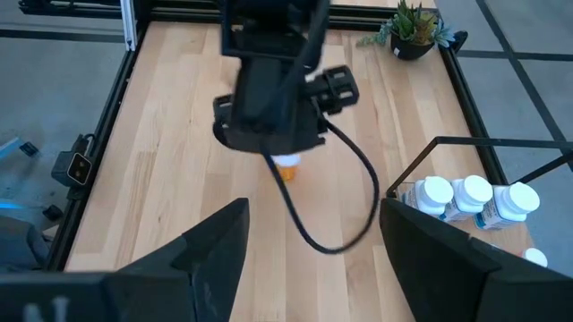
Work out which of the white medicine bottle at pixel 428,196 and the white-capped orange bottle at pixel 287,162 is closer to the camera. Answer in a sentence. The nearer to the camera, of the white medicine bottle at pixel 428,196 and the white-capped orange bottle at pixel 287,162, is the white medicine bottle.
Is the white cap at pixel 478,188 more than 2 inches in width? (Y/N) N
